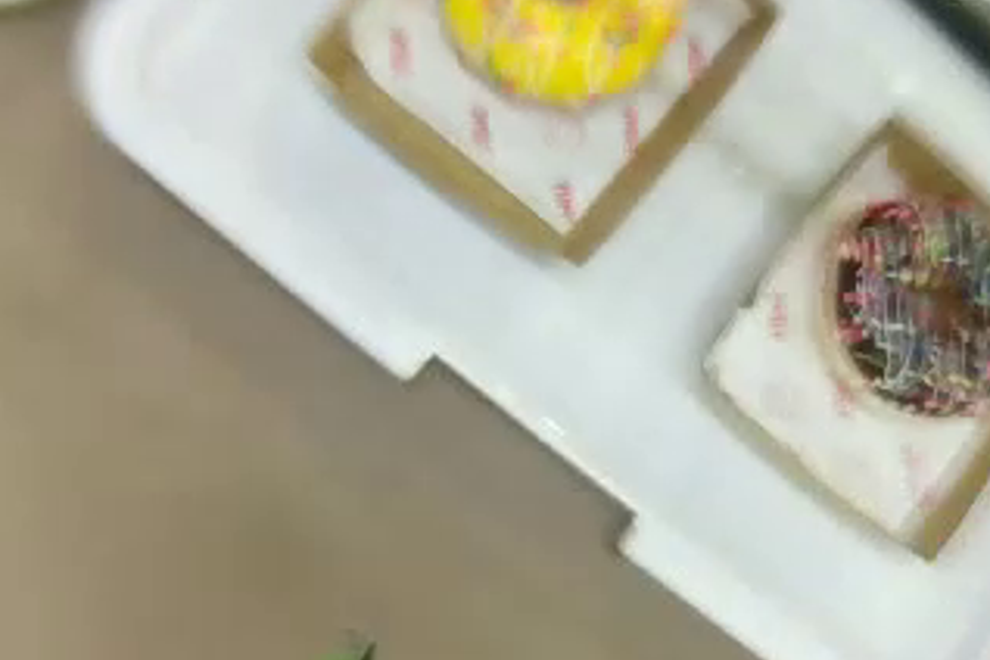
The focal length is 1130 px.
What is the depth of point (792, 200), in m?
0.465
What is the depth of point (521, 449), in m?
0.431
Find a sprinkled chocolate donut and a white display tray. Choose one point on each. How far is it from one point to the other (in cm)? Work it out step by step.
Sprinkled chocolate donut: at (932, 325), depth: about 44.2 cm
White display tray: at (904, 639), depth: about 45.8 cm
Difference in the image plane: about 13.2 cm
Depth difference = 45.8 - 44.2 = 1.6 cm
Total distance = sqrt(difference in the image plane^2 + depth difference^2) = sqrt(13.2^2 + 1.6^2) = 13.3 cm
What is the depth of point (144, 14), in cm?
37.3
